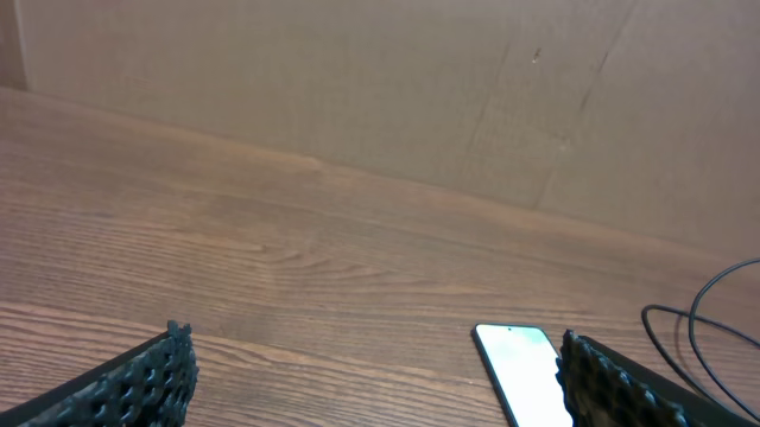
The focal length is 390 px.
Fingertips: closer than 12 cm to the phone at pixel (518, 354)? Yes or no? no
